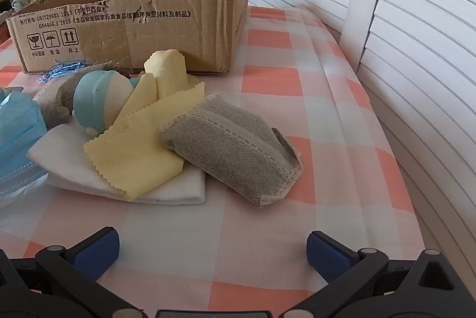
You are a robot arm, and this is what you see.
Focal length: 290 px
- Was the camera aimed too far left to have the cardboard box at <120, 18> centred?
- No.
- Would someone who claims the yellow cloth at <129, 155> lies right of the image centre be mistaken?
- Yes.
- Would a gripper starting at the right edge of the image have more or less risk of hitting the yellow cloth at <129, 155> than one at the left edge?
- Less.
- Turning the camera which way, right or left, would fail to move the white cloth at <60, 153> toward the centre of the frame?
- Right.
